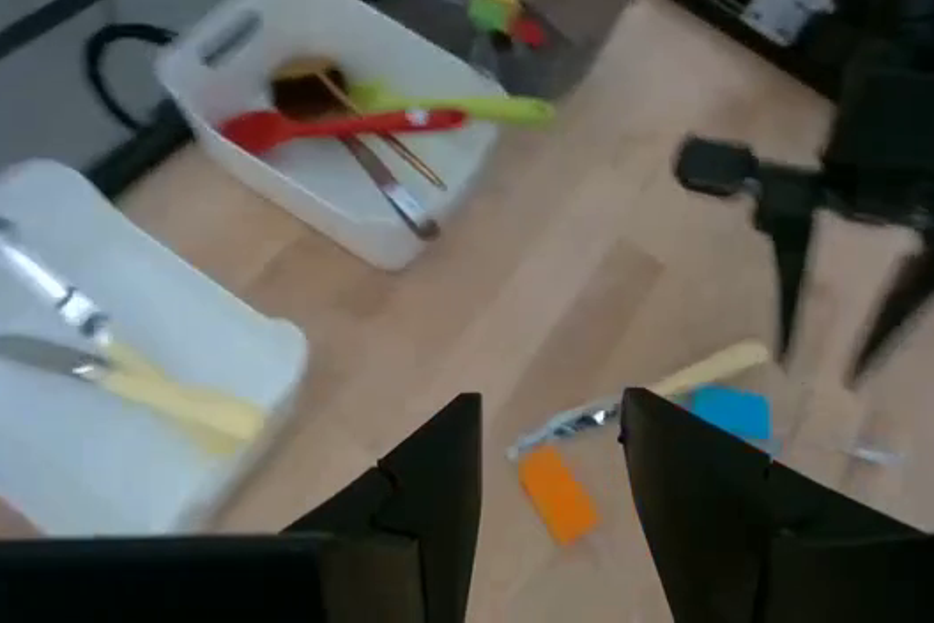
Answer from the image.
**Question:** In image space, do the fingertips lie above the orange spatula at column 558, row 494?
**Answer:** Yes.

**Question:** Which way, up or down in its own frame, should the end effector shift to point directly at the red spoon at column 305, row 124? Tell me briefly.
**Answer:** Move the gripper up.

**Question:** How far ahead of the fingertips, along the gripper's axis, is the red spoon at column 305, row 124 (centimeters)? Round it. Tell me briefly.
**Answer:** Around 32 cm to go.

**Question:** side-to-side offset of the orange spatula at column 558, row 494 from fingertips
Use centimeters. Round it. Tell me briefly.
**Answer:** 3 cm right or so.

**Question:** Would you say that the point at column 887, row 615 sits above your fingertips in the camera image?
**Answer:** No.

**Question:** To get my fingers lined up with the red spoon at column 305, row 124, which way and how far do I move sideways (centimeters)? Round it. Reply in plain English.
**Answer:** Roughly 14 cm left for the red spoon at column 305, row 124.

